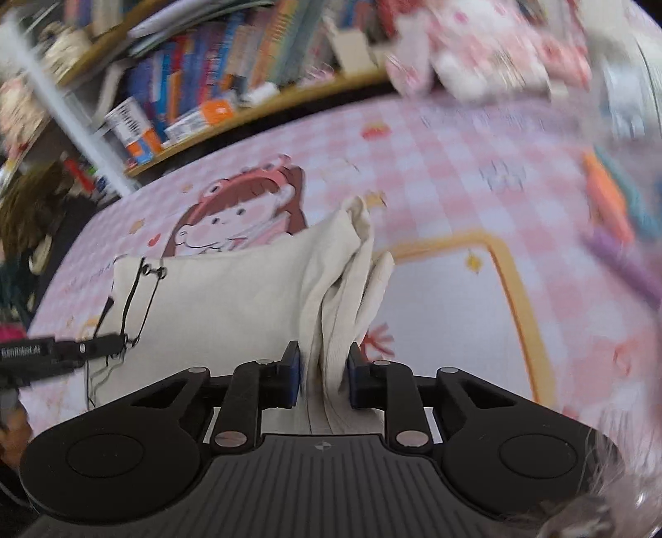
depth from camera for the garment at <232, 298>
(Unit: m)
0.192 meters
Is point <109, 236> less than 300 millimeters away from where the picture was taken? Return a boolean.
false
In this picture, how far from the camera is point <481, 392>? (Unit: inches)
2.8 inches
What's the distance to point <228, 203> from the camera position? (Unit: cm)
36.4 centimeters
